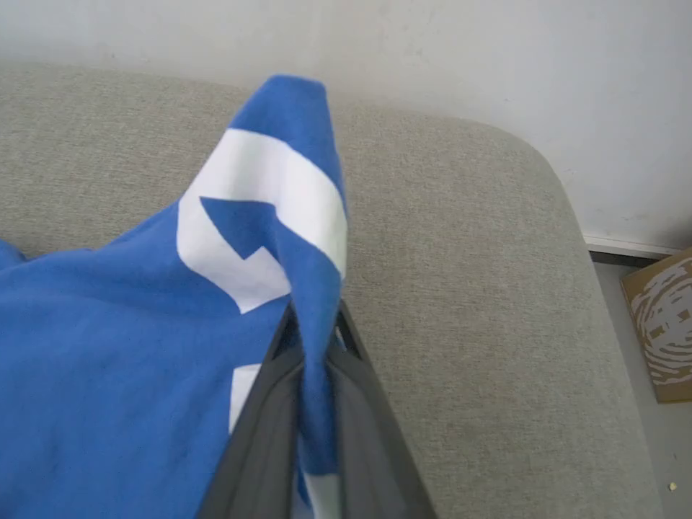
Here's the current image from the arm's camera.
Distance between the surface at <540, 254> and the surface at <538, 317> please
approx. 5.3 cm
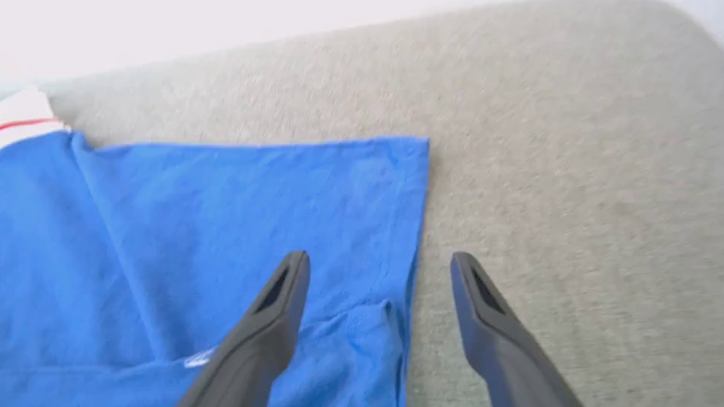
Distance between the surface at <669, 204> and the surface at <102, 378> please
approx. 30.0 cm
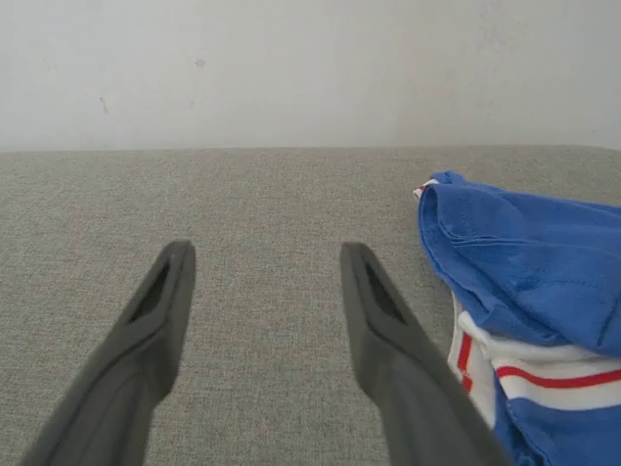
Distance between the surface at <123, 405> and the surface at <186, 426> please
approx. 15.7 cm
